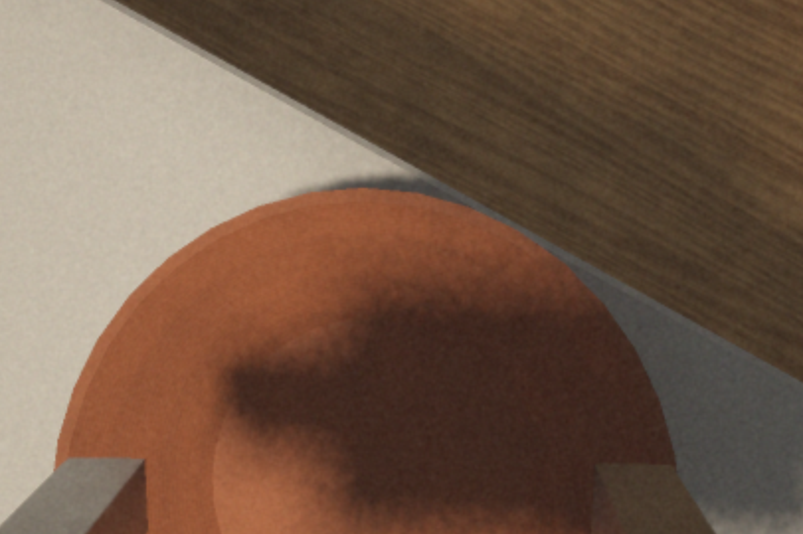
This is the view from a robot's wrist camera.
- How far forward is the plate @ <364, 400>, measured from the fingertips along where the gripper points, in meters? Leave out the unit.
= 0.047
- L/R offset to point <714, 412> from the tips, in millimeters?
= 81 to the right
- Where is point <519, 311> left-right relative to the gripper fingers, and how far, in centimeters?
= 3.2 to the right
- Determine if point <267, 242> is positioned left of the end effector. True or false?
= true
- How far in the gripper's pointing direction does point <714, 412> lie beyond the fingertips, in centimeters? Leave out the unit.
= 4.5
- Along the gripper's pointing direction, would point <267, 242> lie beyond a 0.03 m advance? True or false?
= true
